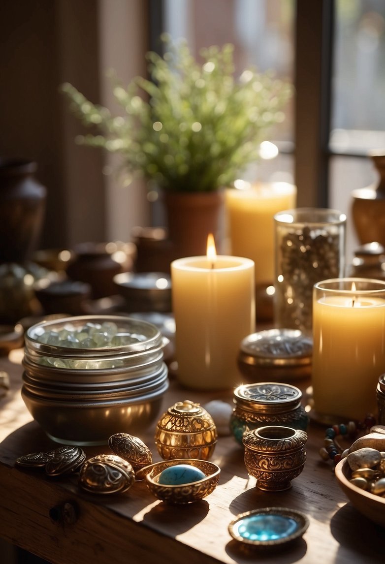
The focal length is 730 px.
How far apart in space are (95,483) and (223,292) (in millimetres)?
373

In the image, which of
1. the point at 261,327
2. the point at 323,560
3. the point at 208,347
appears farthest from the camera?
the point at 261,327

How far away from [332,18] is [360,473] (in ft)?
3.67

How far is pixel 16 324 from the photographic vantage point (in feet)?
4.47

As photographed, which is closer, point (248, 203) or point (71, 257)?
point (248, 203)

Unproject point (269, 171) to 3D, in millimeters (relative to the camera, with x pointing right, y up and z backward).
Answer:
(210, 305, -2001)

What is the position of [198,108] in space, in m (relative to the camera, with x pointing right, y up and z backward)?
(0.01, 0.34, -1.44)

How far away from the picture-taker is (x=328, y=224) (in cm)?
104

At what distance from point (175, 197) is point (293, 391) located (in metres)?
0.72

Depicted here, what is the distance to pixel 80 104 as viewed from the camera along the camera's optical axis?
5.21 ft

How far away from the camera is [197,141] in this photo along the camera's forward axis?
4.68 feet

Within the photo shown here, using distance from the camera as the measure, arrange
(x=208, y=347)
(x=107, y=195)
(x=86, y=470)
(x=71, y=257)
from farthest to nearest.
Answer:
(x=107, y=195), (x=71, y=257), (x=208, y=347), (x=86, y=470)

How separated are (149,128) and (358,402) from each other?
0.81m

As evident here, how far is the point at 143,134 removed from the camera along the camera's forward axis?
1478mm

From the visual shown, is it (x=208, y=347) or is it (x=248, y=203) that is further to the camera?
(x=248, y=203)

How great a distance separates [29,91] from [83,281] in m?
0.75

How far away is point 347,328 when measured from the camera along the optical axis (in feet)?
2.81

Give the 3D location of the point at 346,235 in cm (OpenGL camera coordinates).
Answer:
(23, 7, -108)

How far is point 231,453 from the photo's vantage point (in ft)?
2.72

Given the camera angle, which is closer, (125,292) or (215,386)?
(215,386)

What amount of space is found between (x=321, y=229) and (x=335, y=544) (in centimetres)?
52

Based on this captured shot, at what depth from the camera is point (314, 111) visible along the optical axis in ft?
5.10

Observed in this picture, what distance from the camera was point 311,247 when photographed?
1.05 m
